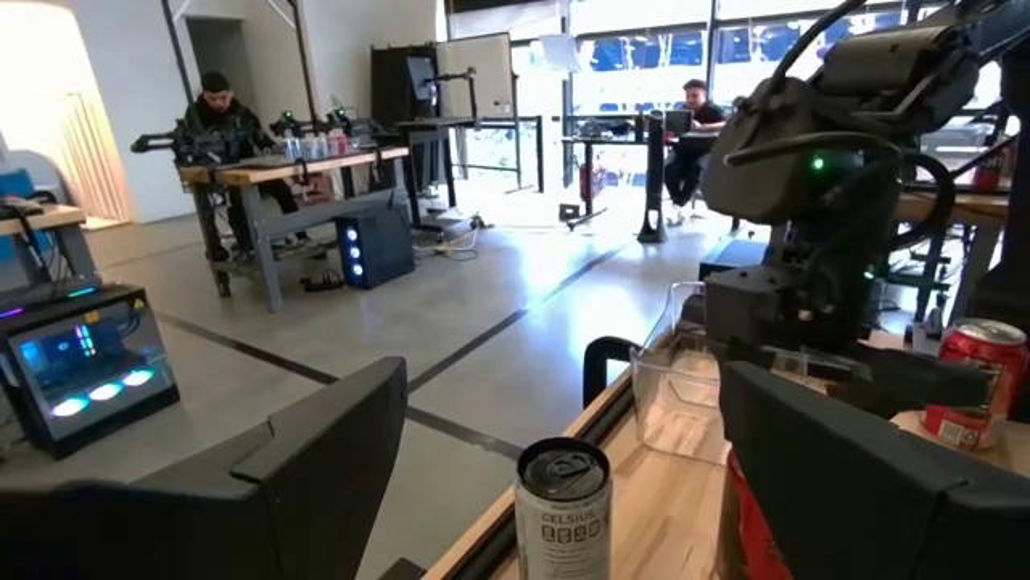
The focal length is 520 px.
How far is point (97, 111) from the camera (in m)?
4.32
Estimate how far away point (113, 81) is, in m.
4.30
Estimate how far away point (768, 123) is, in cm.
28.1
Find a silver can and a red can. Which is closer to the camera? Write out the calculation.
Silver can: pixel (564, 488), depth ≈ 28.5 cm
Red can: pixel (985, 343), depth ≈ 49.2 cm
Comparison: 28.5 < 49.2
Closer: silver can
